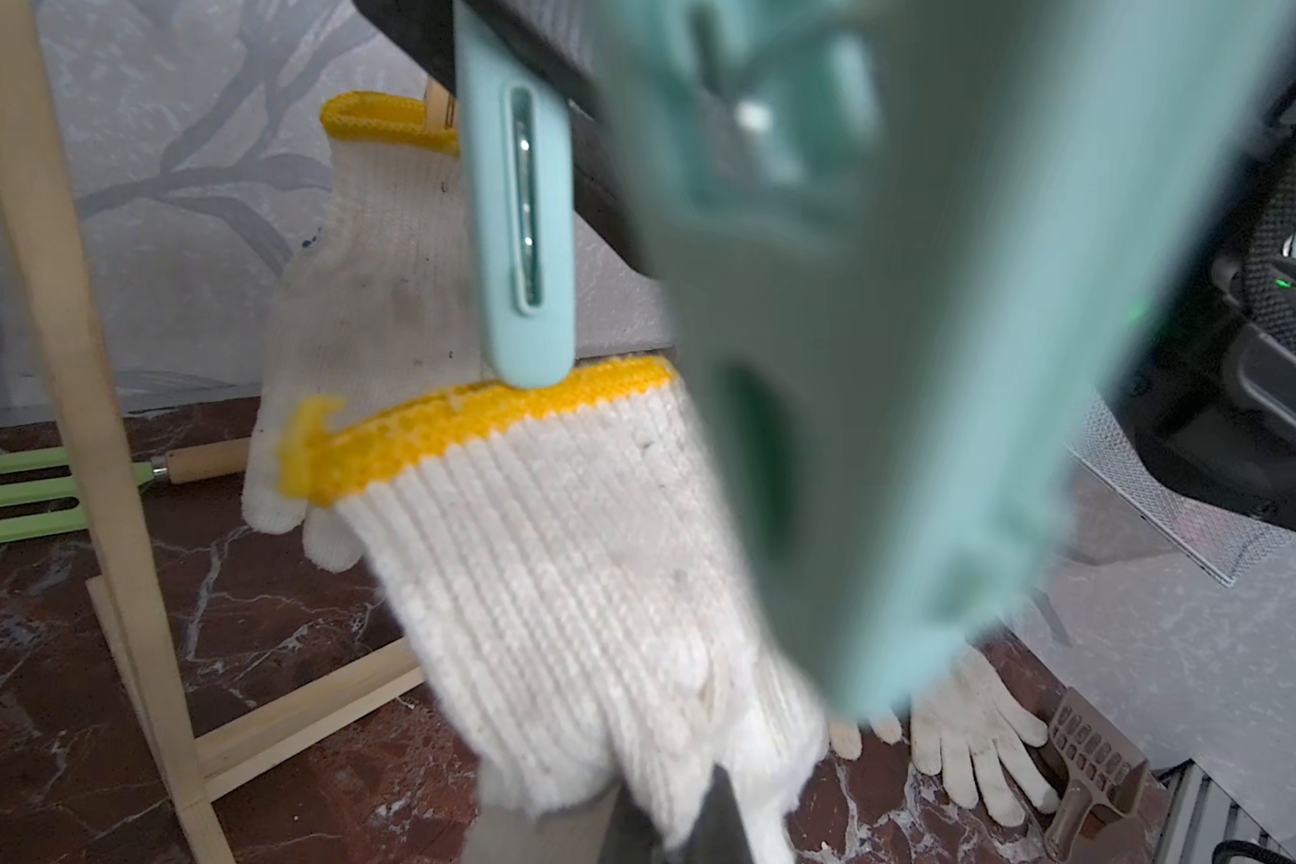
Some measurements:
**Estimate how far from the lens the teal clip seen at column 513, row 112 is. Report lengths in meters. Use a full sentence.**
In camera coordinates, the teal clip seen at column 513, row 112 has a depth of 0.081 m.

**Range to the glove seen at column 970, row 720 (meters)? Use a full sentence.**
The camera is separated from the glove seen at column 970, row 720 by 0.573 m.

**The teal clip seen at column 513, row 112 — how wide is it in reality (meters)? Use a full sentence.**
A grasp on the teal clip seen at column 513, row 112 requires a jaw opening of about 0.014 m.

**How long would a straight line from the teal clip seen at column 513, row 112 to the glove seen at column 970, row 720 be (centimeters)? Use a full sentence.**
Going straight from the teal clip seen at column 513, row 112 to the glove seen at column 970, row 720 covers 63.4 cm.

